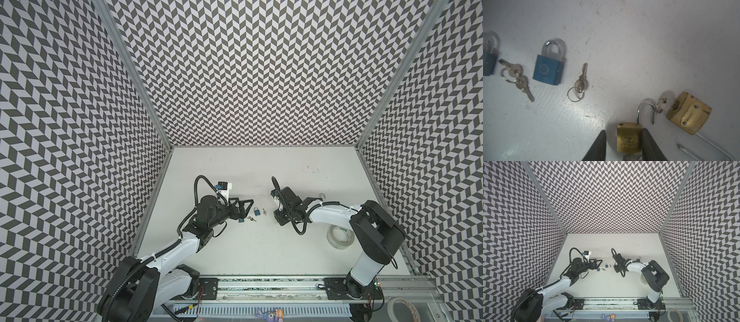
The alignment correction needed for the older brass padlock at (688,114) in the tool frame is six centimetres right and three centimetres up.
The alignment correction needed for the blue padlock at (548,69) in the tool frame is seven centimetres left and six centimetres up.
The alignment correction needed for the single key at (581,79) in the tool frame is four centimetres left and five centimetres up.
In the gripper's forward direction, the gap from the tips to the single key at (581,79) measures three centimetres.
